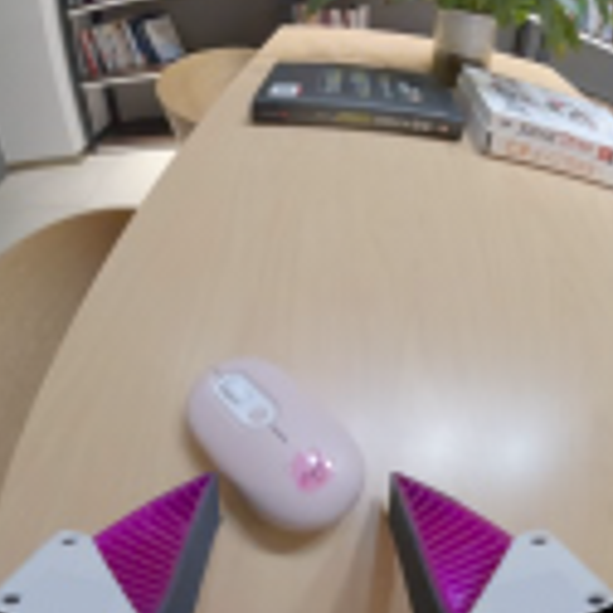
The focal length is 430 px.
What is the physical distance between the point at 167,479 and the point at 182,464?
0.038 ft

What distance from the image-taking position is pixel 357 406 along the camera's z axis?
0.23m

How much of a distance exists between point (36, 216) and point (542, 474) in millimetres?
2151

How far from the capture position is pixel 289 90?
0.47 m

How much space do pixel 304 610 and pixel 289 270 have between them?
22.2 cm

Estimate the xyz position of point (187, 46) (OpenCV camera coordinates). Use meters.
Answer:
(-0.618, -1.374, 1.872)

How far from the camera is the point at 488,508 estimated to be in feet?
0.63

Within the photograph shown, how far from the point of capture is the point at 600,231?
0.36 meters

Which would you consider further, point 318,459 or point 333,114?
point 333,114

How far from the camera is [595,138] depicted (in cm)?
40.0

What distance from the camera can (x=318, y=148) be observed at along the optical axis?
0.43m

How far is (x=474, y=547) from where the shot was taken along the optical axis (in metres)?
0.10

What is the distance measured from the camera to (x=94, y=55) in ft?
5.67

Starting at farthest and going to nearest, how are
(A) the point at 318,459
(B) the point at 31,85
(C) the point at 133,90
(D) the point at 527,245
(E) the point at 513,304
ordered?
(C) the point at 133,90, (B) the point at 31,85, (D) the point at 527,245, (E) the point at 513,304, (A) the point at 318,459

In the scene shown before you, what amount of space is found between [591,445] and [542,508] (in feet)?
0.19

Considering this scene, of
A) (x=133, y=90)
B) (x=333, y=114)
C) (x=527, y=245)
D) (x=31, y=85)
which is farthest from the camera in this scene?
(x=133, y=90)

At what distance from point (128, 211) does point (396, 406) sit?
0.33m

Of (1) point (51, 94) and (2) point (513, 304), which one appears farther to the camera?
(1) point (51, 94)

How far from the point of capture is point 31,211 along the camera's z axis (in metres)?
1.75

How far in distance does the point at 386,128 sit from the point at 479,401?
1.111 feet

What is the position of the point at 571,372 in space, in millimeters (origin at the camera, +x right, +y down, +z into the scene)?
(182, 44, 248)

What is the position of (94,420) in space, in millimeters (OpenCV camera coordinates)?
(-125, 67, 224)

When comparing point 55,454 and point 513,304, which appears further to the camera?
point 513,304
